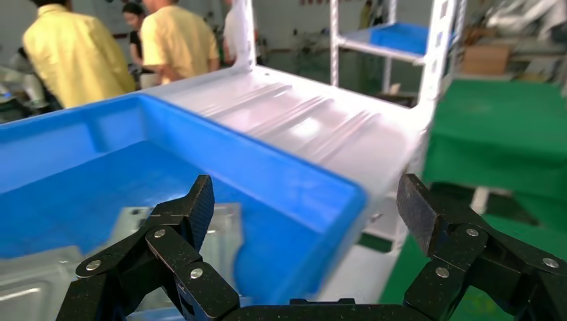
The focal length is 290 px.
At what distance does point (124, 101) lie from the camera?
1.468 feet

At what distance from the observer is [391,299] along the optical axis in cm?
56.7

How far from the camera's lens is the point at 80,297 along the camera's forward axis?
8.0cm

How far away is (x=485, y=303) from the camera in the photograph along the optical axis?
54.4cm

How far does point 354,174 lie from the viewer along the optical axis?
40.8 centimetres
